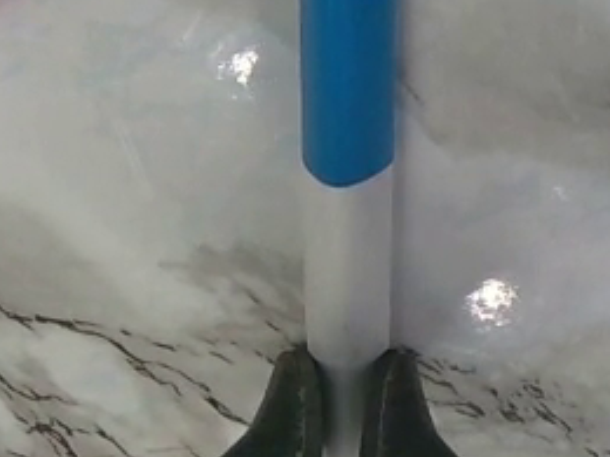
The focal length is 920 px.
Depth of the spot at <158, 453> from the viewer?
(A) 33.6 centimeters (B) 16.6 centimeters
B

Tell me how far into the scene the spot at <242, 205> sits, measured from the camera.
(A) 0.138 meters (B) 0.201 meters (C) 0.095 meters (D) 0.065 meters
A

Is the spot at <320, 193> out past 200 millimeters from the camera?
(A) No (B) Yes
A

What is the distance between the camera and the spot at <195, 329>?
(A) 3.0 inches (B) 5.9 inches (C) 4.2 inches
B

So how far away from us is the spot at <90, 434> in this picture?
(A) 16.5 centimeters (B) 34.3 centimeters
A

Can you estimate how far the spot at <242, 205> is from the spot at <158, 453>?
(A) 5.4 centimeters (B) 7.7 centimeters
A

